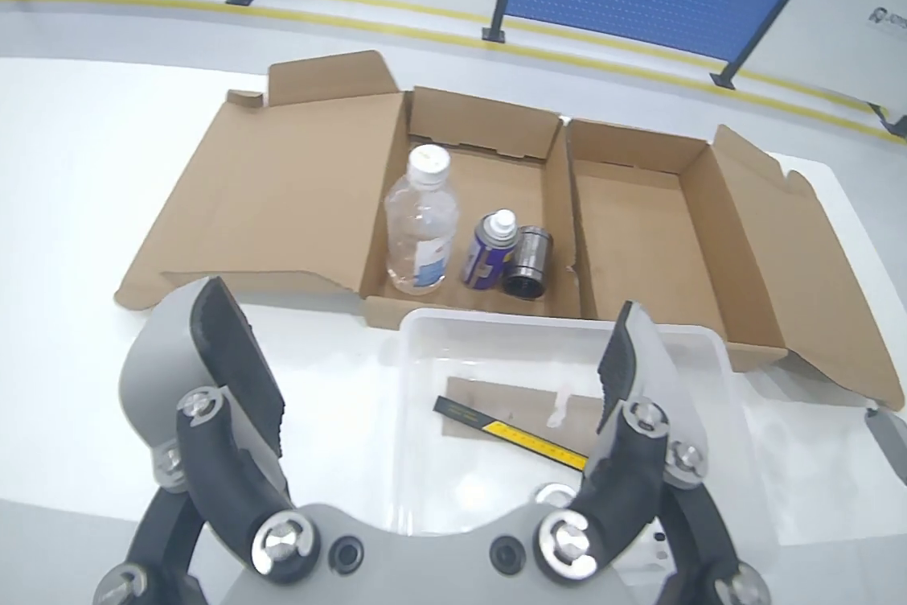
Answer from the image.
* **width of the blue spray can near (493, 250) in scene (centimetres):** 4.3
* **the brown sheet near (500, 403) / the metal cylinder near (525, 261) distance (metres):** 0.153
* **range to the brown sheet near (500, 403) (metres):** 0.393
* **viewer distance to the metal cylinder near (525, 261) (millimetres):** 422
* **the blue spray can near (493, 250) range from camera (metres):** 0.380
